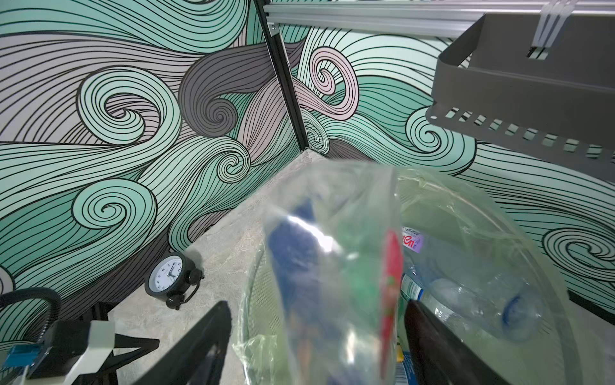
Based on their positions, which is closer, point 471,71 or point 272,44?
point 471,71

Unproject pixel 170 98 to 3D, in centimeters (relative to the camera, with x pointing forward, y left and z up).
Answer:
(49.2, 33.1, 19.4)

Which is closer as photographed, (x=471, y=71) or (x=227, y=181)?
(x=471, y=71)

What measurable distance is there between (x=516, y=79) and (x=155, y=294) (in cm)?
70.5

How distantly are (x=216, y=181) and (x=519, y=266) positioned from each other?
677mm

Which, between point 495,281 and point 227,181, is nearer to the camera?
point 495,281

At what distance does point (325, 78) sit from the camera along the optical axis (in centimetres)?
55.2

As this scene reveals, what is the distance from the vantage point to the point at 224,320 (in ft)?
0.30

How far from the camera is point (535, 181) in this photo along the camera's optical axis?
35.1cm

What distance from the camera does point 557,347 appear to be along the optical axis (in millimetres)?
148

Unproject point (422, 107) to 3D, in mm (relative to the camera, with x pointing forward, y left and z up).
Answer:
(415, -204, 145)

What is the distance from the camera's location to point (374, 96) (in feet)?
1.57

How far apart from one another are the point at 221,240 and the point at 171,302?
0.560ft

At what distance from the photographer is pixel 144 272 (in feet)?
2.04

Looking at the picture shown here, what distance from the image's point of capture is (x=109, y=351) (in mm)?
203

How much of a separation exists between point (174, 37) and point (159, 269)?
51.6 centimetres

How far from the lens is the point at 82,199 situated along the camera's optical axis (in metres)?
0.46
